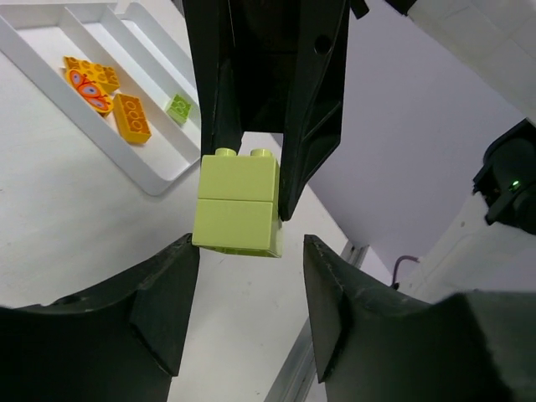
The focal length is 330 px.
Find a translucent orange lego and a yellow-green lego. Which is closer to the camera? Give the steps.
Translucent orange lego: pixel (131, 121), depth ≈ 42.6 cm
Yellow-green lego: pixel (237, 217), depth ≈ 13.1 cm
Comparison: 13.1 < 42.6
Closer to the camera: yellow-green lego
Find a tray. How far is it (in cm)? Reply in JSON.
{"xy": [39, 33], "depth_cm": 41.5}
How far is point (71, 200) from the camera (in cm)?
33.9
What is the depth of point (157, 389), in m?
0.09
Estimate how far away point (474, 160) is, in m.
0.62
